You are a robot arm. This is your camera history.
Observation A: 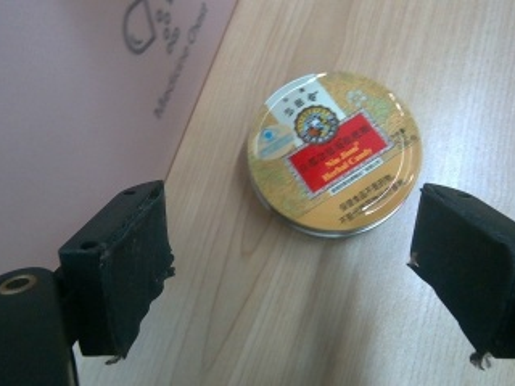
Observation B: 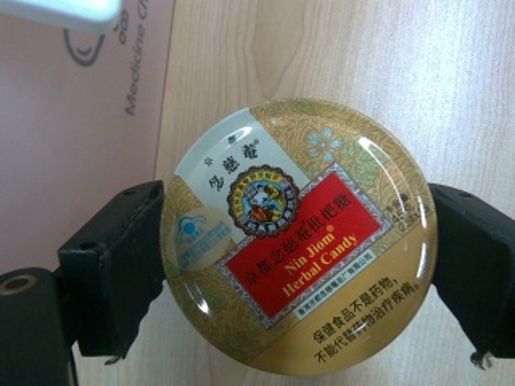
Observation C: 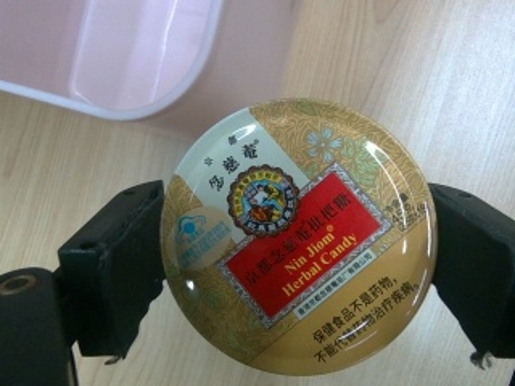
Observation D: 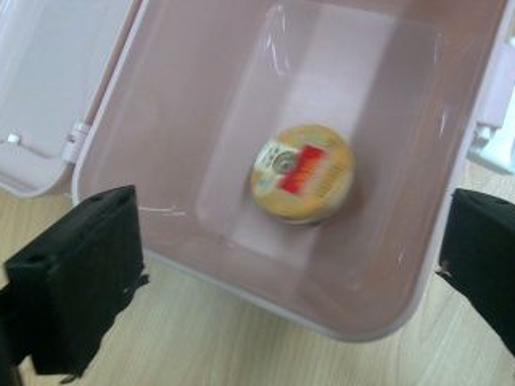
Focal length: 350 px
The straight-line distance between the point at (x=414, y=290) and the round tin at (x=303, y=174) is 12.8 centimeters.
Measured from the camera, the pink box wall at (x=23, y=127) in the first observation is 8.5 centimeters away.
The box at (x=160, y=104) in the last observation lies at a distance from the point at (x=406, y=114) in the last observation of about 17.3 centimeters.
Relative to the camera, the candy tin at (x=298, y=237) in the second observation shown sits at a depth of 8.3 centimeters.
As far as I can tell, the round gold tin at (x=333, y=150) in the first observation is 14.3 centimeters from the camera.
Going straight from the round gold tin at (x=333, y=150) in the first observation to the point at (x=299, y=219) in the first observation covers 3.2 centimeters.
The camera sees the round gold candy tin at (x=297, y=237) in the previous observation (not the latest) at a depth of 8.3 centimeters.
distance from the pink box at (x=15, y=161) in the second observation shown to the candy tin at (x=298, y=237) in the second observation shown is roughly 7.1 centimeters
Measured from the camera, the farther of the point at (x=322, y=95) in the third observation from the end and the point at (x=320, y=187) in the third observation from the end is the point at (x=322, y=95) in the third observation from the end.
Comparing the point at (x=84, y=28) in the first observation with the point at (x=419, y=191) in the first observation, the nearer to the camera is the point at (x=84, y=28) in the first observation.
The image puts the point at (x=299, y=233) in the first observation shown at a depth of 15.8 centimeters.
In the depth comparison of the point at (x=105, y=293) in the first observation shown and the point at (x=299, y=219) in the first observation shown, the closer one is the point at (x=105, y=293) in the first observation shown.
